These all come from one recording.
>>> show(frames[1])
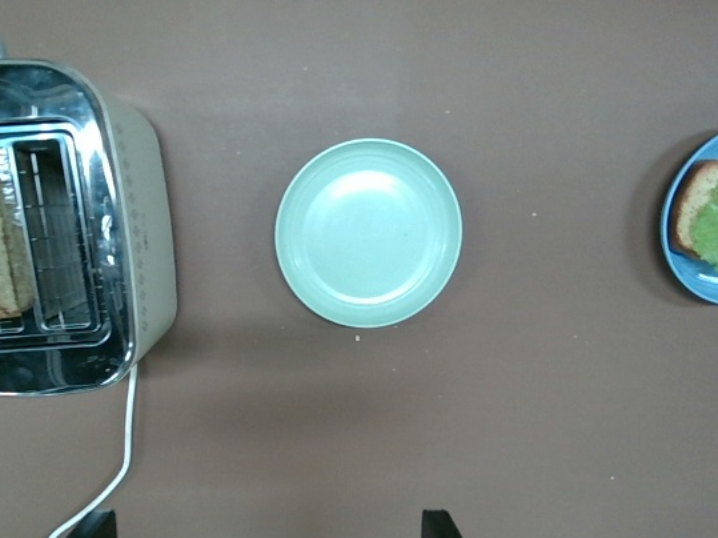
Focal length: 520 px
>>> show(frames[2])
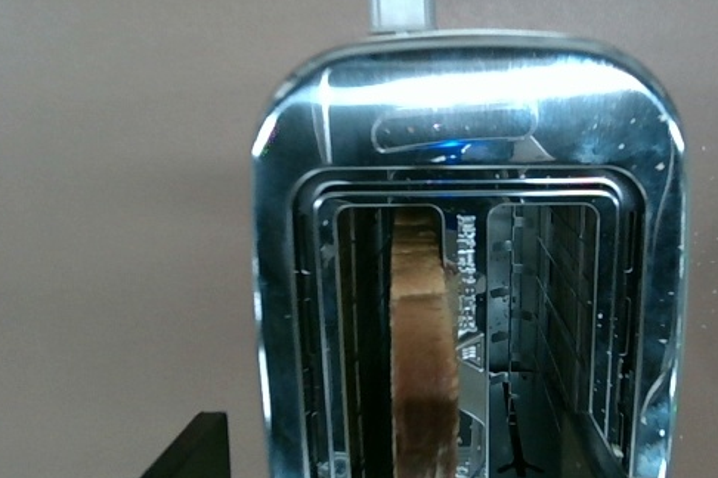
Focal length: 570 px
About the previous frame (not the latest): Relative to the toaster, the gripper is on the right.
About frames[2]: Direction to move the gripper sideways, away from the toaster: left.
